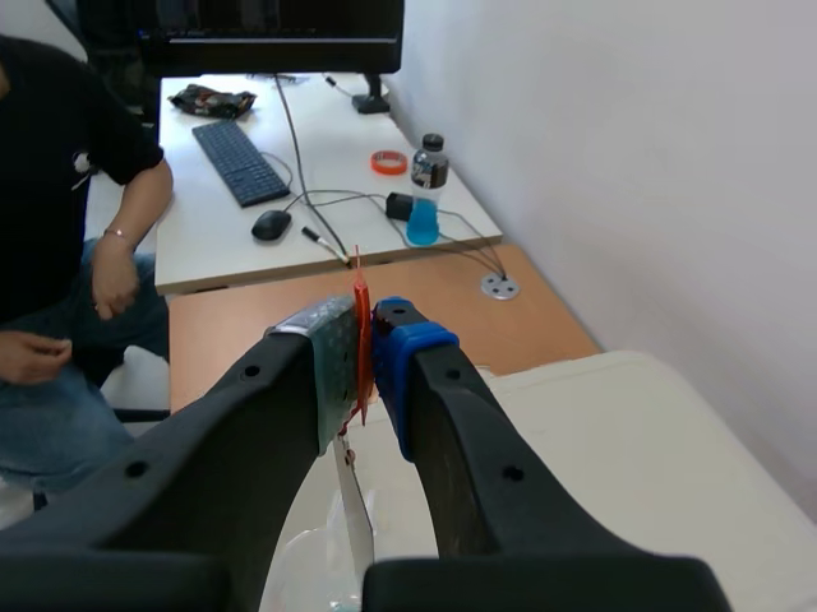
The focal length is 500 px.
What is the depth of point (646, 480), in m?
0.46
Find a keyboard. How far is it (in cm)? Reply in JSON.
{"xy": [253, 184], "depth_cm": 114.0}
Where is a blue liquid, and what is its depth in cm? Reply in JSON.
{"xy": [424, 228], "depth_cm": 104.2}
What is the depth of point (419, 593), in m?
0.04
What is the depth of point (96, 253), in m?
0.90
